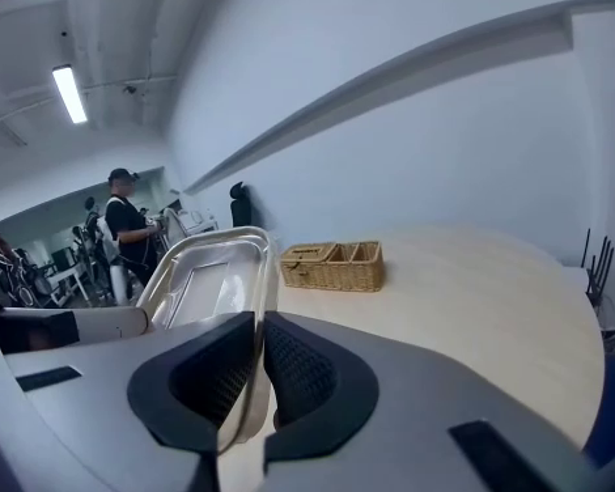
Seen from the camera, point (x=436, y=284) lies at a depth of 1.5 feet.
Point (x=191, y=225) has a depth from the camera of 9.0 feet.
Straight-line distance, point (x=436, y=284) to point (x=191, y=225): 10.2 feet.
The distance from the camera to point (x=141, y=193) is 11.7 feet.
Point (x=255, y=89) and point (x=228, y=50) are 1.8 feet apart.
